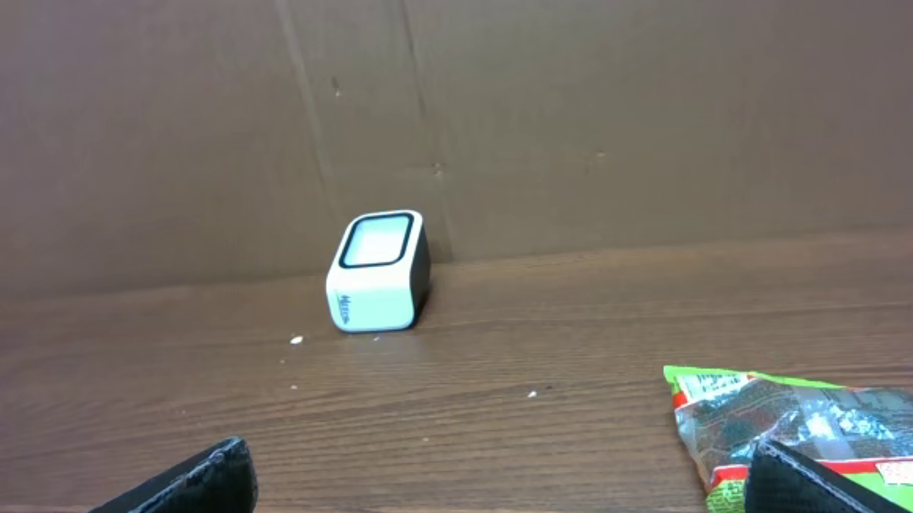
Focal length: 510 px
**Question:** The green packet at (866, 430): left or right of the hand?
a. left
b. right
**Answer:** b. right

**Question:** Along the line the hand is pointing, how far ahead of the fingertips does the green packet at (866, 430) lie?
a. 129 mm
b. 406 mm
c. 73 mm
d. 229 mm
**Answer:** a. 129 mm

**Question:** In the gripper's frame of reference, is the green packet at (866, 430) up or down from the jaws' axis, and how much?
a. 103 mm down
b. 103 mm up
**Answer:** a. 103 mm down

